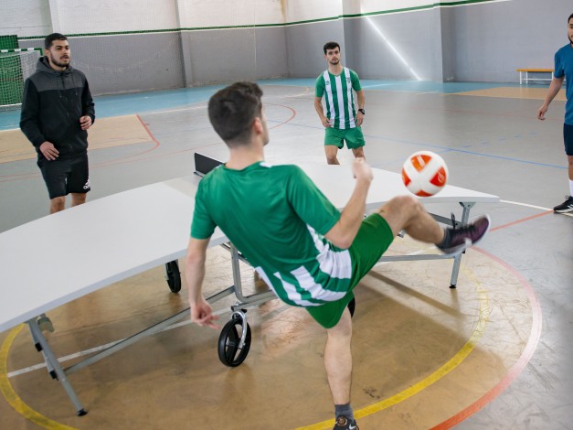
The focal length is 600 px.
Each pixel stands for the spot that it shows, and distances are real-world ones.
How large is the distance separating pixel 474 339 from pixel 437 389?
0.68 meters

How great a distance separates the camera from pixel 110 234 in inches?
161

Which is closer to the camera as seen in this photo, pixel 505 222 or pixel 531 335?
pixel 531 335

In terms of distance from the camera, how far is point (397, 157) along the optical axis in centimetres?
984

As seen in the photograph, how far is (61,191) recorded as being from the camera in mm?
5963

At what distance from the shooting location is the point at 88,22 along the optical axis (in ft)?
81.7

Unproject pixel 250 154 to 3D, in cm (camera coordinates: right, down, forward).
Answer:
(-15, -26, 262)

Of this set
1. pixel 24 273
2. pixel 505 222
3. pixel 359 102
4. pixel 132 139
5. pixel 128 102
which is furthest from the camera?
pixel 128 102

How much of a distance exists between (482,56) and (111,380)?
18871 millimetres

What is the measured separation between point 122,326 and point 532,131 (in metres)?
8.88

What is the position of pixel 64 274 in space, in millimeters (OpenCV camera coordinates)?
(-1285, 341, 3486)

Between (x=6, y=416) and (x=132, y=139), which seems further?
(x=132, y=139)

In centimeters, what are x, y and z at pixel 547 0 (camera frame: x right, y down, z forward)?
(743, -610, 1729)

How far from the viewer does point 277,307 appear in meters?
4.83

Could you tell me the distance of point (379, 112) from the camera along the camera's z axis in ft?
49.4

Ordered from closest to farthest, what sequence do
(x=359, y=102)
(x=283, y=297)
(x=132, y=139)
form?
(x=283, y=297), (x=359, y=102), (x=132, y=139)

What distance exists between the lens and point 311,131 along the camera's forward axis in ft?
43.3

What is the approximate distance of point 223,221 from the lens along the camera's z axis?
2731 millimetres

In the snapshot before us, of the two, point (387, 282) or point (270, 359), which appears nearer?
point (270, 359)

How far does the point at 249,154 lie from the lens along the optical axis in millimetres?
2616

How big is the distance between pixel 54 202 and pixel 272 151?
5.72 metres

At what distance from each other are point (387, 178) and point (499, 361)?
180 centimetres

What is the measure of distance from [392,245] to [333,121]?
7.05ft
